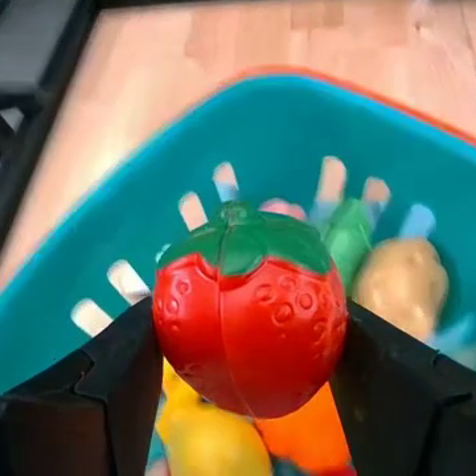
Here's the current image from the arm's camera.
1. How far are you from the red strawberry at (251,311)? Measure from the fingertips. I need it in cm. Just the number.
3.1
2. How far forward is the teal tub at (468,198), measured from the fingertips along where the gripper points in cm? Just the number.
8.7
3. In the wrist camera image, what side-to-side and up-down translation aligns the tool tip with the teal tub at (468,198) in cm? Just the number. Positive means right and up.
(+10.5, +1.0)
